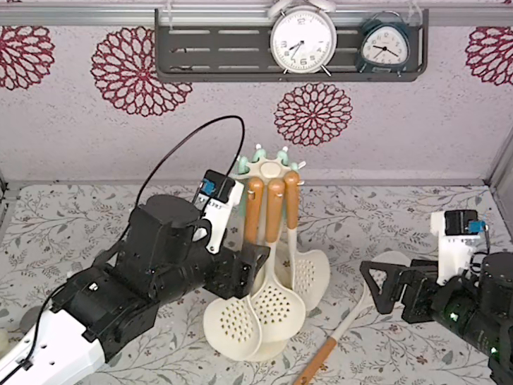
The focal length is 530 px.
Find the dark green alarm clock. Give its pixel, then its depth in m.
(386, 46), 0.915 m
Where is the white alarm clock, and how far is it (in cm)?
(304, 35), 88.9 cm
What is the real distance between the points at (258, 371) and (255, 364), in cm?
1.6
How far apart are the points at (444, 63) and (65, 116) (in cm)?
79.4
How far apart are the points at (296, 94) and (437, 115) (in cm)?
31.7
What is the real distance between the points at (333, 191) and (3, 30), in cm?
76.7
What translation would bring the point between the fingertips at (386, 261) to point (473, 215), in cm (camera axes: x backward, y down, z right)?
10.8, -6.1, 7.0
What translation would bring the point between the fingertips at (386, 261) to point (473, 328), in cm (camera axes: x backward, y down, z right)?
14.4, 6.8, 5.3
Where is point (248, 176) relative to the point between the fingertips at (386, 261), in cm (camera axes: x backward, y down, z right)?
4.8, -11.3, -19.5
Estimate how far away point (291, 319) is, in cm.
88.9
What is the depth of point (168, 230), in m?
0.52
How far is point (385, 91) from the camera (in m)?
1.11
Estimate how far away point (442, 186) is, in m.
1.24
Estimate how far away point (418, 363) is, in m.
0.95
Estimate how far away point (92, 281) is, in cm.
52.1
